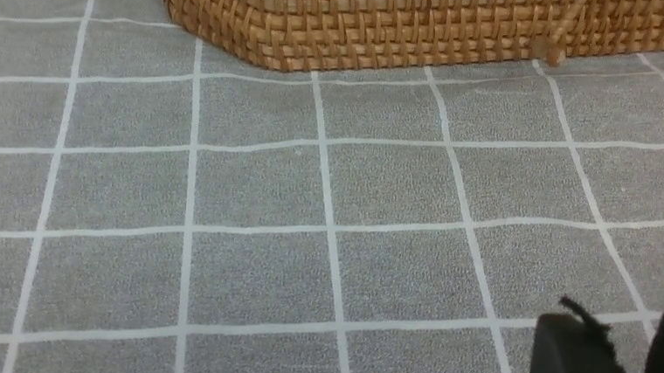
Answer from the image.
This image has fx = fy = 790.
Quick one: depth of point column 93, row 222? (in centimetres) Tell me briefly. About 26.5 centimetres.
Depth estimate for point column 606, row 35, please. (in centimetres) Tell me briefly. Estimated at 33.9 centimetres.
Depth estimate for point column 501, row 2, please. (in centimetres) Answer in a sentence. I'd say 31.8 centimetres.
